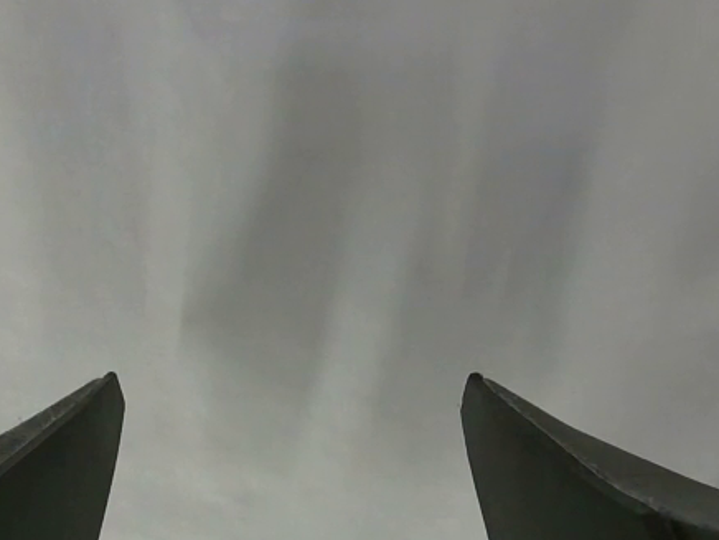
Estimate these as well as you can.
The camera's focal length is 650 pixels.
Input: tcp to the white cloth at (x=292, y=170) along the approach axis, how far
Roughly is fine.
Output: 0.05 m
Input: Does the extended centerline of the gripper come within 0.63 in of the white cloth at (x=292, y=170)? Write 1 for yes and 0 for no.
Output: 0
